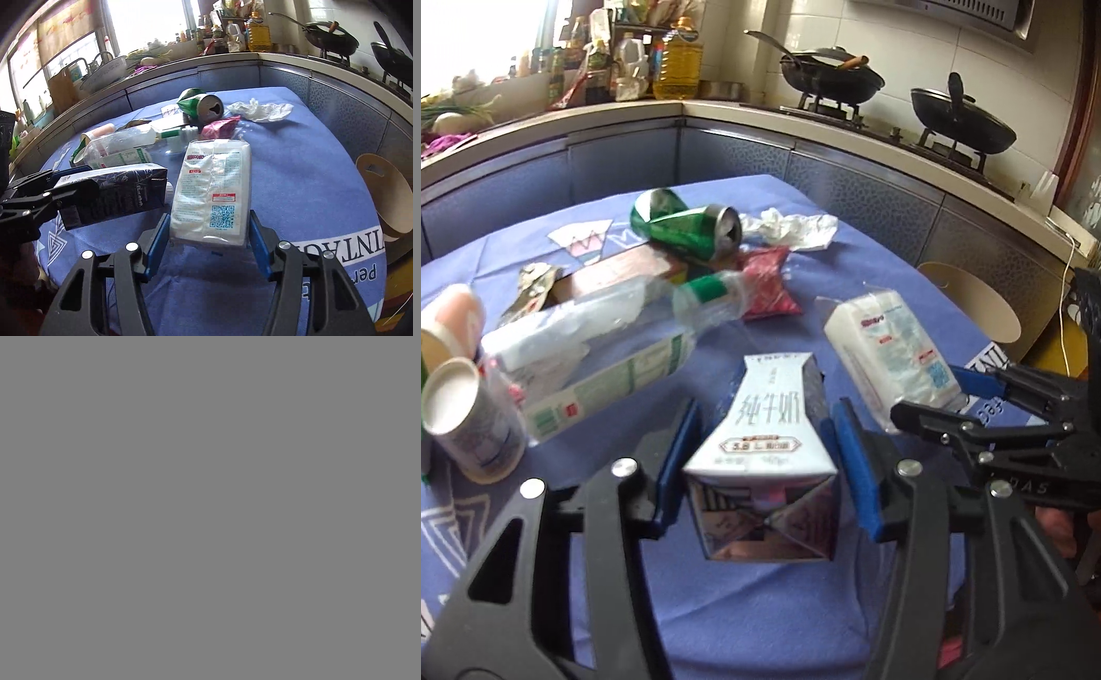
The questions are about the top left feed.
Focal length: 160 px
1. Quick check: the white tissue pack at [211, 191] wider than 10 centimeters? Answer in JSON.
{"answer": false}
